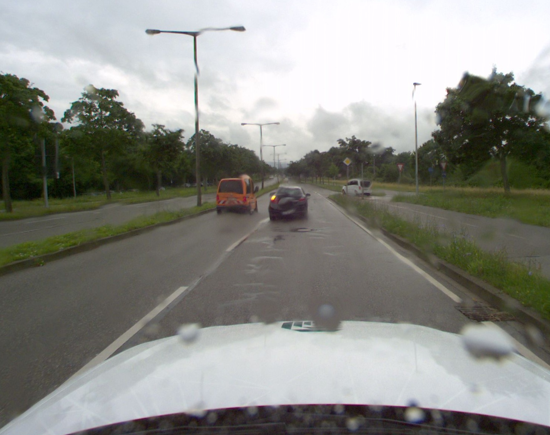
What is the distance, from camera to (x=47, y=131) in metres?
23.8

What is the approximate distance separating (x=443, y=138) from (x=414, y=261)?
3032 centimetres

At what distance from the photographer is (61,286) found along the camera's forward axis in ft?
19.3

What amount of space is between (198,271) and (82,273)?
6.47 ft

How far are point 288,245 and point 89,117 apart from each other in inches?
1187

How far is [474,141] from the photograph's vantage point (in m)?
28.8

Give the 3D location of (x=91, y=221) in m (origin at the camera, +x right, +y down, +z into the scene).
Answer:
(-5.74, 0.09, 12.19)

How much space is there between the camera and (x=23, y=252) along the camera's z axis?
25.6ft

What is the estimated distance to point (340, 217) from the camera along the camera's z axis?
16.3 m

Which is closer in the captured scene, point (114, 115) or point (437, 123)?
point (437, 123)

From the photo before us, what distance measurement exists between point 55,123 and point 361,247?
24081 millimetres

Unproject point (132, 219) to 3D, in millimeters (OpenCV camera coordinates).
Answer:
(-5095, 8, 13862)

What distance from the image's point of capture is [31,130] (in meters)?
24.7

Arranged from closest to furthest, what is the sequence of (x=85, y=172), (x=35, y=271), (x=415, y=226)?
(x=35, y=271), (x=415, y=226), (x=85, y=172)

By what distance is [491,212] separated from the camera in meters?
13.0

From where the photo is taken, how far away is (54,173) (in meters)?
27.8

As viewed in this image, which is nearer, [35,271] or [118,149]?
[35,271]

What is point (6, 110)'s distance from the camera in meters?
22.9

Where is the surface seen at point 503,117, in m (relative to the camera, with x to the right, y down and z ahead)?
(21.83, -9.30, 32.25)

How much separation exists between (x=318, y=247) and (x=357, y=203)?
10.5 meters

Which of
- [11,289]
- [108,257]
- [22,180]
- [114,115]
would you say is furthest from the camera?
[22,180]

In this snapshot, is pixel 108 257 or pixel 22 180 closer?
pixel 108 257

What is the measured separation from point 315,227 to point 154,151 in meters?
38.3
